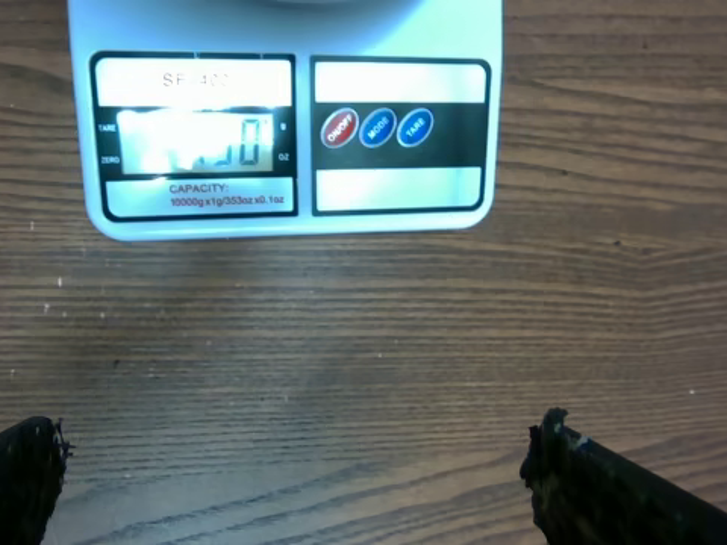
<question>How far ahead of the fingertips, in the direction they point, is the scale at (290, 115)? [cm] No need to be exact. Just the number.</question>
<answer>11</answer>
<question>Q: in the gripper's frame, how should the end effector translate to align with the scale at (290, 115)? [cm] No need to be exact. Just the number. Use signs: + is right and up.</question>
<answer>0, 5</answer>
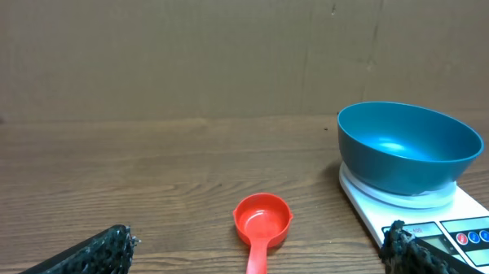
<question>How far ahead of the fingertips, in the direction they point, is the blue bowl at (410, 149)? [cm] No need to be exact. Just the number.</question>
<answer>28</answer>
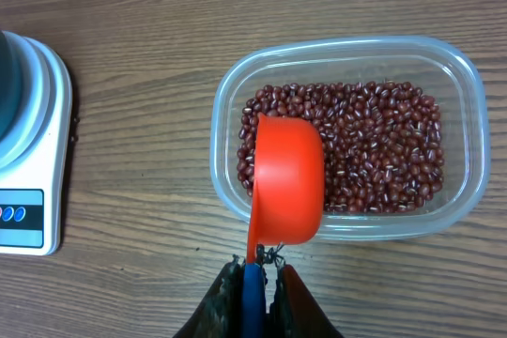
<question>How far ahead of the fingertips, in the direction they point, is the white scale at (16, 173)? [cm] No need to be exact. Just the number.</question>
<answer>19</answer>
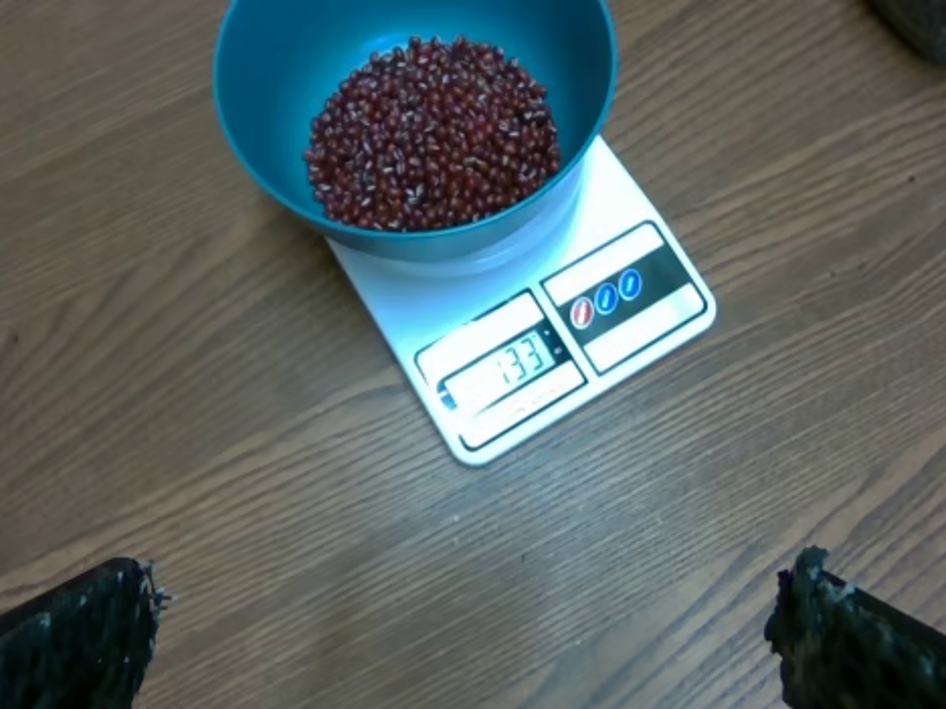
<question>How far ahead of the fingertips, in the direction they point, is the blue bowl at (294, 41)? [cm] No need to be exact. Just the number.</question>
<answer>27</answer>
